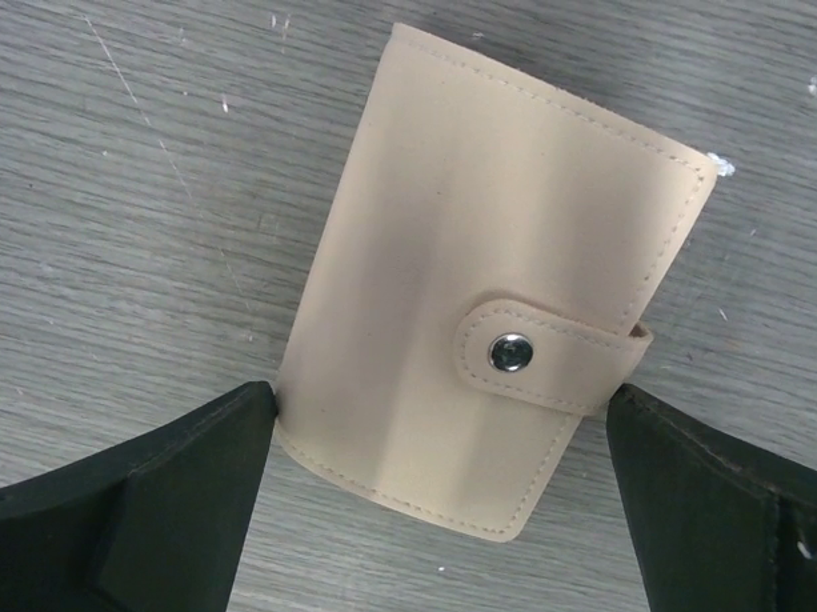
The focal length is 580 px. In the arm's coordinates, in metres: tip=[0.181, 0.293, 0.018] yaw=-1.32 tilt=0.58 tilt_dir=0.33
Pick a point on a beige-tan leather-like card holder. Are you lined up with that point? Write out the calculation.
Beige-tan leather-like card holder: pixel (519, 203)
Where the gripper would land: (435, 396)
Gap right in the picture: about 0.019 m
Gap up in the picture: about 0.051 m
Picture right, in the arm's axes = (cos(yaw), sin(yaw)) = (cos(-1.32), sin(-1.32)) = (0.248, -0.969)
Picture up, in the arm's axes = (-sin(yaw), cos(yaw)) = (0.969, 0.248)
Move = gap right * picture right + gap up * picture up = 0.019 * (0.248, -0.969) + 0.051 * (0.969, 0.248) = (0.054, -0.006) m
New position = tip + move = (0.181, 0.293) + (0.054, -0.006) = (0.235, 0.287) m
Length of the move = sqrt(0.054^2 + (-0.006)^2) = 0.054 m
Lined up (within 0.02 m)? 0.054 >= 0.02, so no
